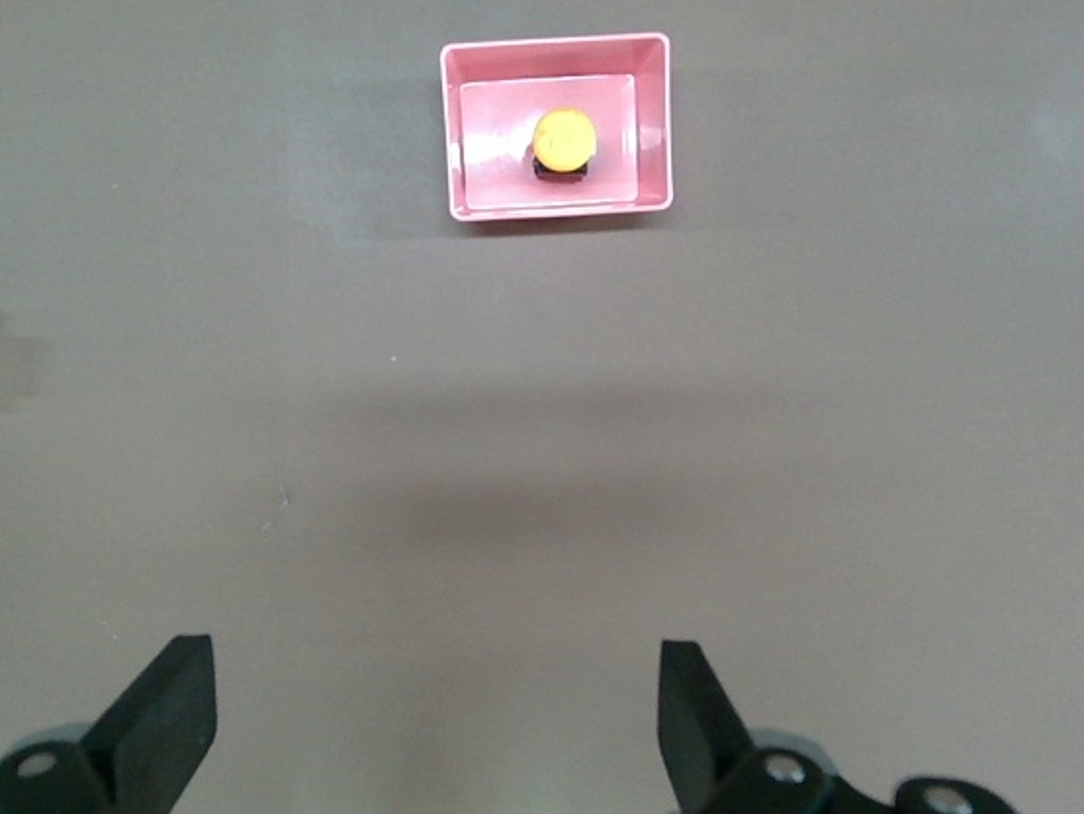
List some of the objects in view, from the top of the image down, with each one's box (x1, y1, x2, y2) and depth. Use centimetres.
pink plastic tray: [440, 33, 673, 221]; 53.9 cm
yellow push button: [532, 108, 597, 174]; 46.7 cm

